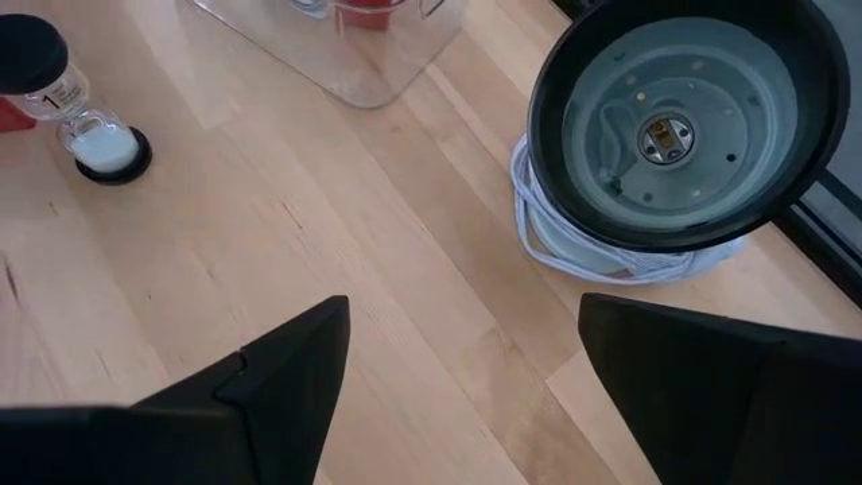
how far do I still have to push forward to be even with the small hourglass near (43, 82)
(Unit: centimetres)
13.6 cm.
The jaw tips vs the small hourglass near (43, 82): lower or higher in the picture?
Lower.
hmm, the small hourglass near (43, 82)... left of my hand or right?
Left.
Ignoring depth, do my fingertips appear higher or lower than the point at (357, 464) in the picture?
Higher.
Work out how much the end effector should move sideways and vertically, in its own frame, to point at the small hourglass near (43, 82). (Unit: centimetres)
Left by 20.6 cm, up by 5.5 cm.
